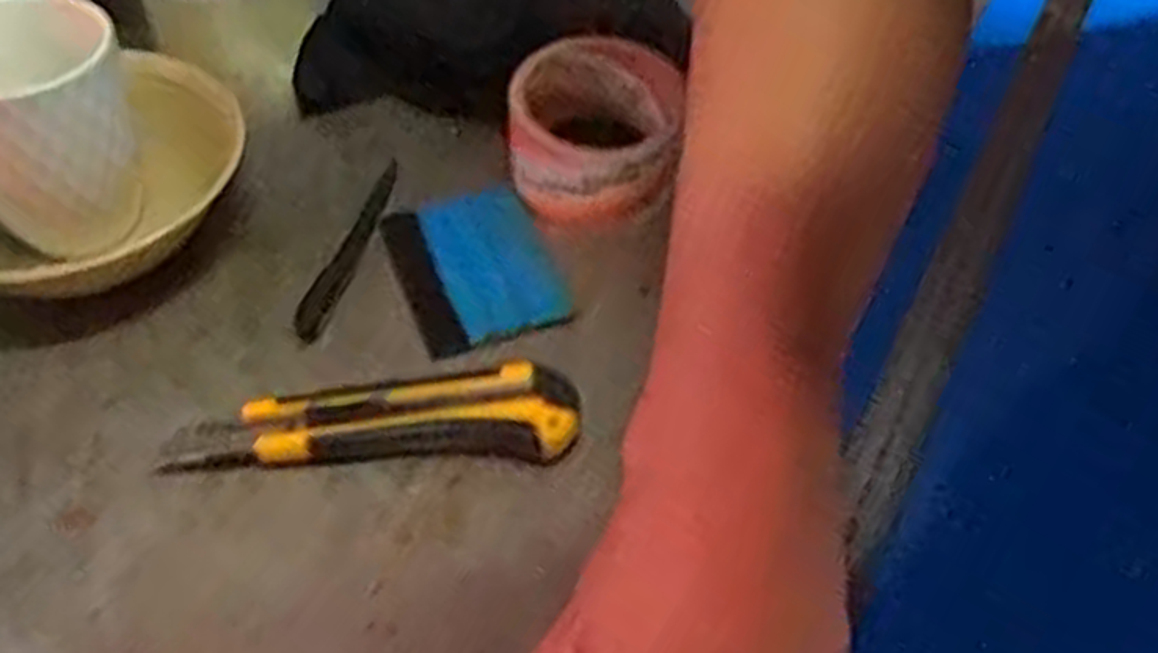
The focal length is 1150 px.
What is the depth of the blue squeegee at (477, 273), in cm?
55.6
